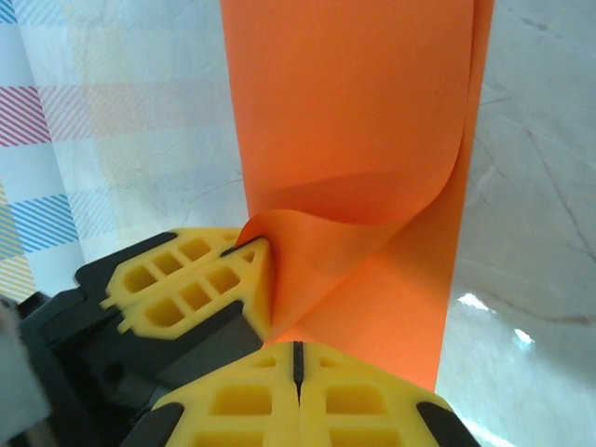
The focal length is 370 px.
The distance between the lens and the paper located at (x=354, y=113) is 0.108 m.
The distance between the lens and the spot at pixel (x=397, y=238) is 0.108 m.
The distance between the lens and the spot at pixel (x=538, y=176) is 0.076 m.
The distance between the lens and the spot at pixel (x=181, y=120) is 0.197 m.
